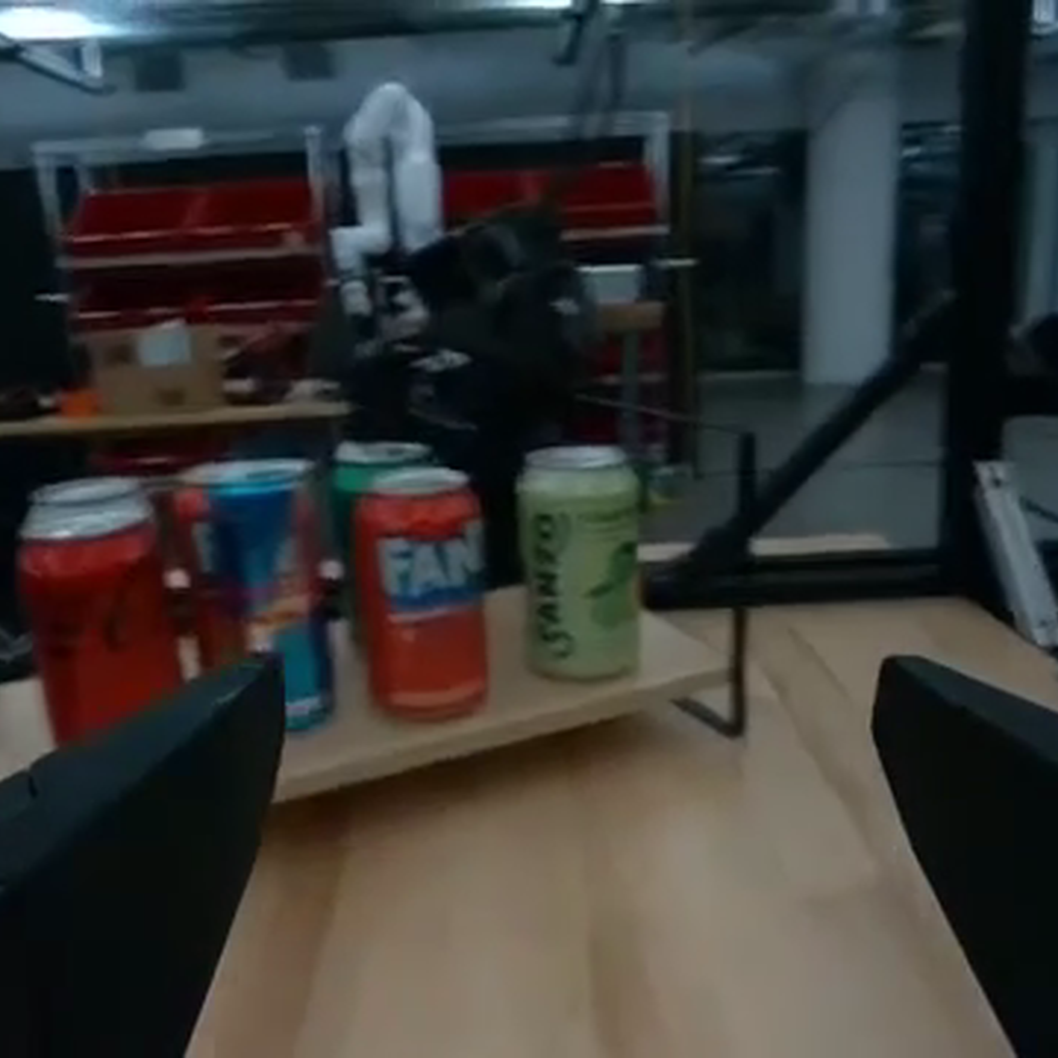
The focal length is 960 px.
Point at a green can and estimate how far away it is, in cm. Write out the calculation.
Position in the image: (577, 489)
Edge pixels: (578, 448), (578, 677)
Size in pixels = 677 - 448 = 229 px
True size ≈ 12.7 cm
Distance = focal length * true size / size in pixels = 960 * 12.7 / 229 = 53.2 cm
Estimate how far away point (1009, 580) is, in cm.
69.6
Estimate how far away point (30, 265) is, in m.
4.19
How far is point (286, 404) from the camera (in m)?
2.88
